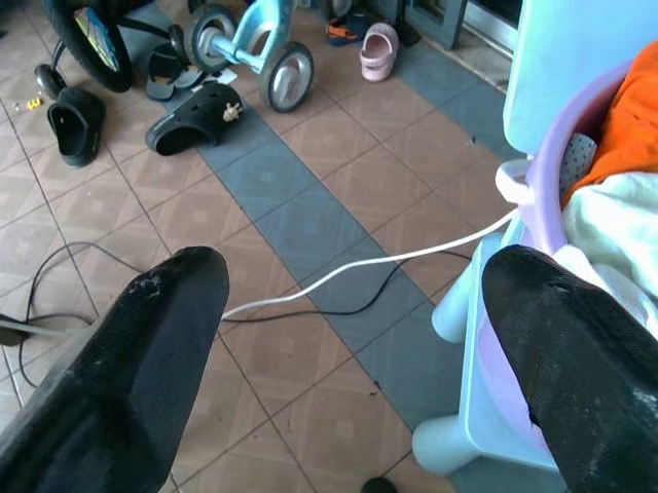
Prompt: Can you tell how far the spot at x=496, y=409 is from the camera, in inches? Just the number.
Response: 18

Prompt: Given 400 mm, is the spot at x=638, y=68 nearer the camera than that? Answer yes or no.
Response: yes

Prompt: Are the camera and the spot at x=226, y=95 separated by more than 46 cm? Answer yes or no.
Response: yes

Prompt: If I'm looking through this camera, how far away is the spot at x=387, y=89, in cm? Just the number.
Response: 113

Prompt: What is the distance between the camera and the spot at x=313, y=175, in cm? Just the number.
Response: 103

